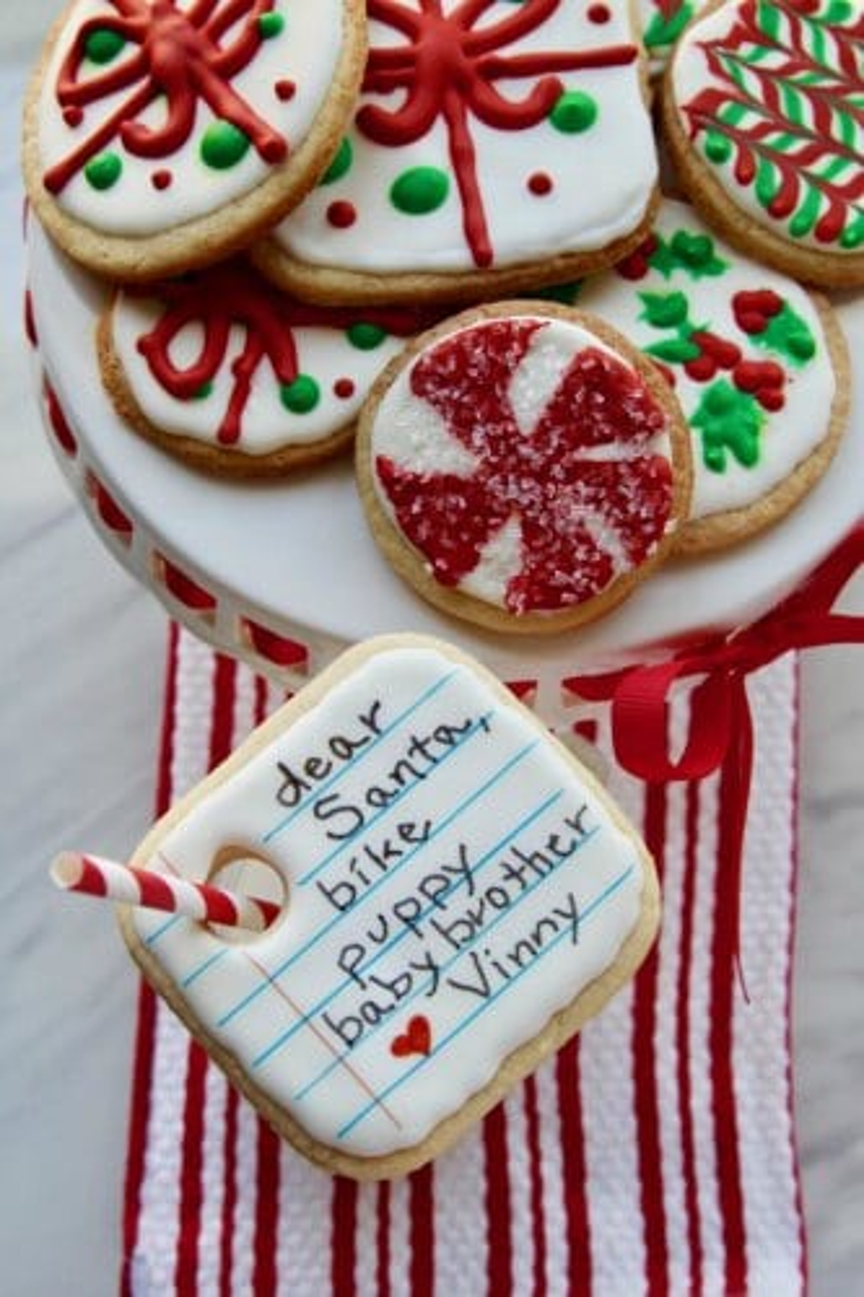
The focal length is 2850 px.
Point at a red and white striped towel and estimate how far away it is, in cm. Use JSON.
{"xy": [564, 1137], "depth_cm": 67.3}
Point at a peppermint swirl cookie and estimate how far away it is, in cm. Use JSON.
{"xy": [522, 465], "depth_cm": 55.6}
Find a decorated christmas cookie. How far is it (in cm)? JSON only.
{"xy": [398, 906], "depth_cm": 51.3}
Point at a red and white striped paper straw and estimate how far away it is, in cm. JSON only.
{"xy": [162, 891], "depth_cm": 49.5}
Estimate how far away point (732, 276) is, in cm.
57.9
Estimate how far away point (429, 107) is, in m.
0.564
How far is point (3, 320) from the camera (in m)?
0.759
